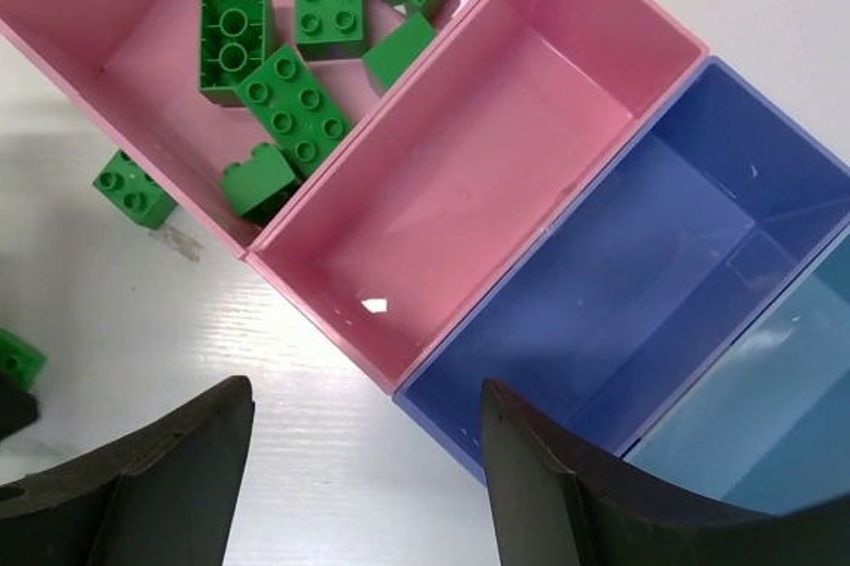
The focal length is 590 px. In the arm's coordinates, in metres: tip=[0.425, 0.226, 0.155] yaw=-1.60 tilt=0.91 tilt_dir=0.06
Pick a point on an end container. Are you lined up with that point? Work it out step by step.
End container: pixel (142, 54)
Spot straight below the gripper: (391, 377)
Error right in the picture ≈ -0.133 m
Error up in the picture ≈ 0.156 m
Picture right, in the arm's axes = (cos(yaw), sin(yaw)) = (cos(-1.60), sin(-1.60)) = (-0.029, -1.000)
Picture up, in the arm's axes = (-sin(yaw), cos(yaw)) = (1.000, -0.029)
Move = error right · picture right + error up · picture up = -0.133 · (-0.029, -1.000) + 0.156 · (1.000, -0.029) = (0.160, 0.128) m
Goal = tip + move = (0.425, 0.226) + (0.160, 0.128) = (0.585, 0.354) m
Length of the move = √(0.160² + 0.128²) = 0.205 m
Lined up (within 0.02 m)? 0.205 ≥ 0.02, so no
